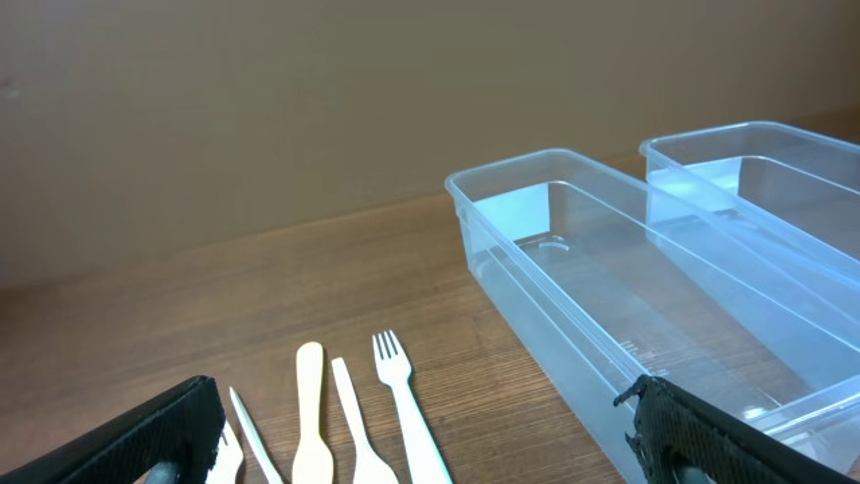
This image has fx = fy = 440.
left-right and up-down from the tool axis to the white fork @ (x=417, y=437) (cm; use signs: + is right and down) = [-1, 17]
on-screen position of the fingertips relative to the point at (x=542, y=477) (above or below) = above
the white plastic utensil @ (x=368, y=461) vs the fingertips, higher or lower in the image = lower
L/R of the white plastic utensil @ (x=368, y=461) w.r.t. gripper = left
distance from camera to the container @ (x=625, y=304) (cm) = 37
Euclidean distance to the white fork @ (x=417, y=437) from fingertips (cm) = 22
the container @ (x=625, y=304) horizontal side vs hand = right
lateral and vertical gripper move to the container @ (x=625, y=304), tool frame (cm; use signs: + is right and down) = [17, 14]
